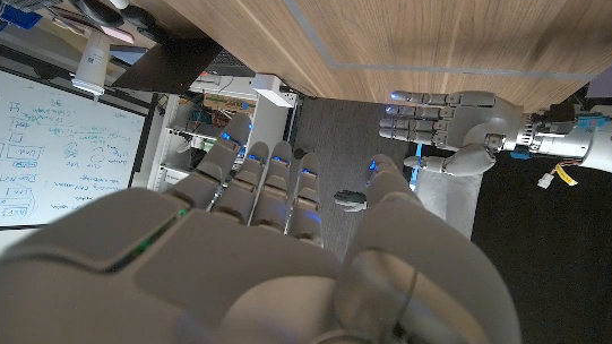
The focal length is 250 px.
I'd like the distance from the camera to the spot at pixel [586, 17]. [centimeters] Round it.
About 28 cm
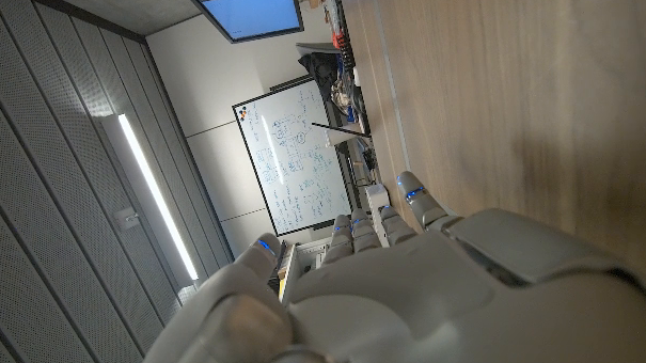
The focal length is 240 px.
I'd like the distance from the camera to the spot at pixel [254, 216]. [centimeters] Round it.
About 254 cm
